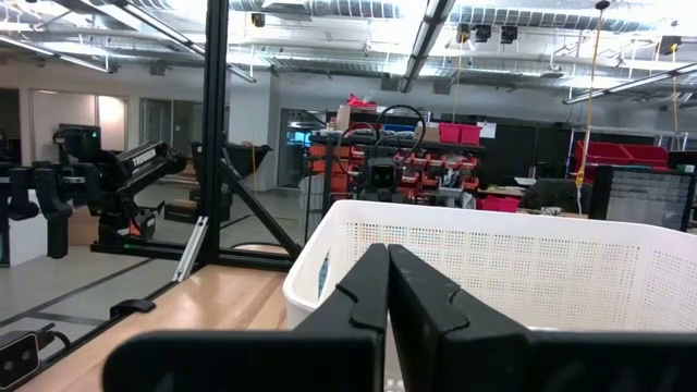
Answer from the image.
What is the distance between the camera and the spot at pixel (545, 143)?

about 3649 millimeters

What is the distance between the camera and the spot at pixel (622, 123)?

about 4119 millimeters

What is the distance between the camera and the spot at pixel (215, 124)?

about 745 millimeters

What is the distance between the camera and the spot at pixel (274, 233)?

about 775 millimeters

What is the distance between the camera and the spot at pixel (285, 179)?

about 5037 millimeters

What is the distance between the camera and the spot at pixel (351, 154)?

about 2529 millimeters

